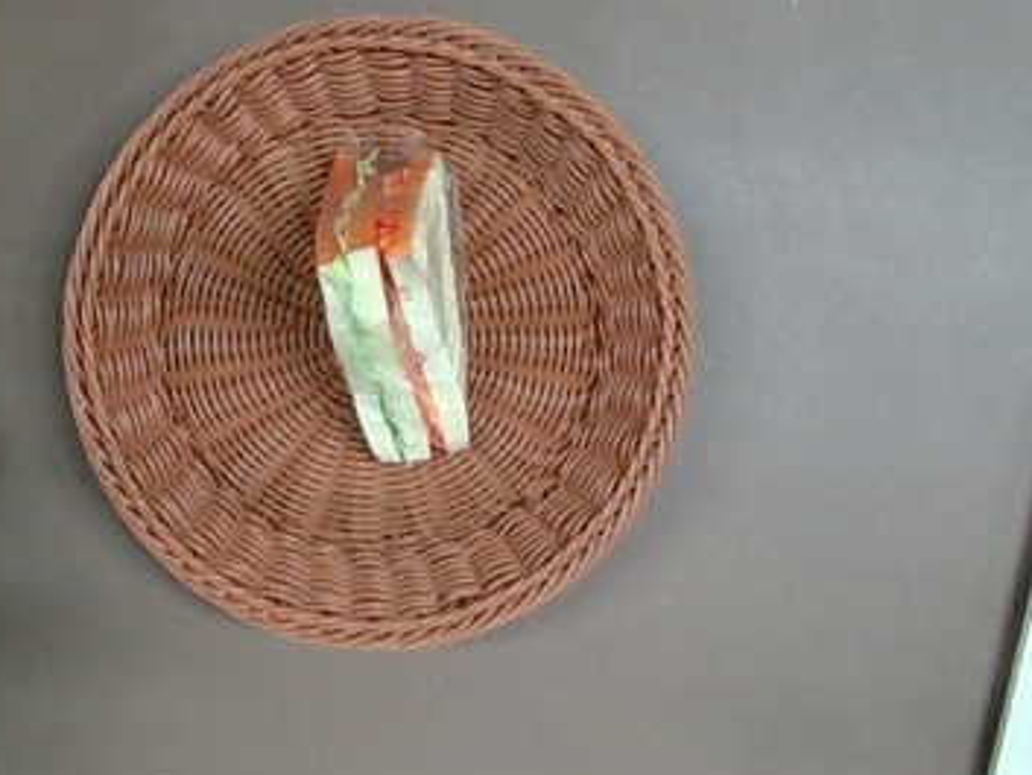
Input: The basket near <176, 326> — how wide is it in reality?
[A] 47.3 cm
[B] 29.0 cm
Output: B
Input: How far is the sandwich near <393, 305> from where the picture was taken?
[A] 45.7 cm
[B] 30.1 cm
[C] 69.5 cm
Output: A
Input: Tell me the distance from the viewpoint to the basket near <176, 326>.
[A] 55.9 cm
[B] 219.7 cm
[C] 110.8 cm
Output: A
